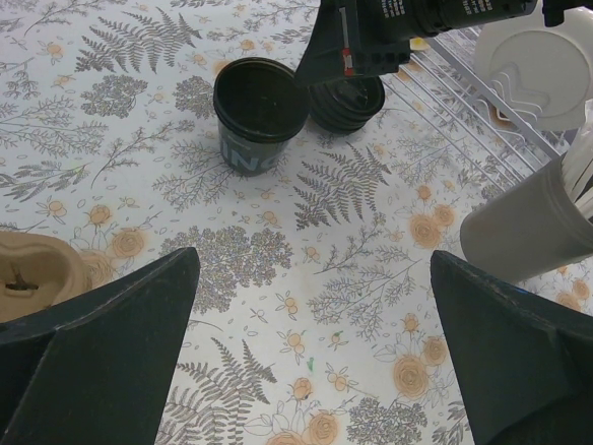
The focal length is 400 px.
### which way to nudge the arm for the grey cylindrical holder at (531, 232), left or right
Looks like right.

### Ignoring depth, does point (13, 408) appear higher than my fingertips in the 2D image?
No.

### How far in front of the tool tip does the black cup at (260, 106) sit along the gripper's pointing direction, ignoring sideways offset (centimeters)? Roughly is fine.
About 26 cm along the axis.

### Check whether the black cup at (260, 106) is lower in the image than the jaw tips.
No.

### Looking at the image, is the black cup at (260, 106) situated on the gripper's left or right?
Left!

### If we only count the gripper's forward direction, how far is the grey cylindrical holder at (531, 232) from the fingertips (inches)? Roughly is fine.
7 in ahead.

